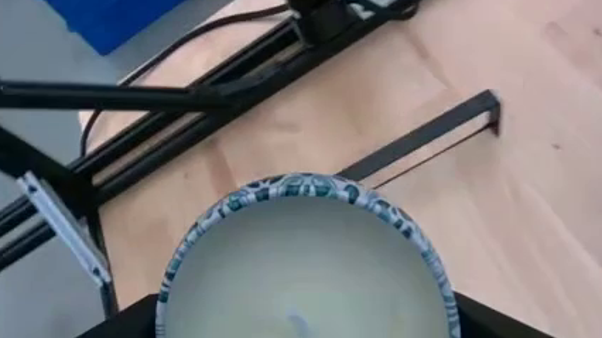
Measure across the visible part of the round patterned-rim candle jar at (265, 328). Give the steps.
Real size ~ 5.7 cm
Opposite edges: (156, 328), (458, 328)
Size in the image = 458 - 156 = 302 px
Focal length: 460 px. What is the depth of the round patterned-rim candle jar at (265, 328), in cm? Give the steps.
Distance from the camera = focal length * real size / size in the image = 460 * 5.7 / 302 = 8.7 cm
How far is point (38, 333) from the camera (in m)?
1.70
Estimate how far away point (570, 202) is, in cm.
36.5
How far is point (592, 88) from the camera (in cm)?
38.9
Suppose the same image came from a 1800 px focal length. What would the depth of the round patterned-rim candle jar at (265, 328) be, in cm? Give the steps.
Distance from the camera = focal length * real size / size in the image = 1800 * 5.7 / 302 = 34.0 cm
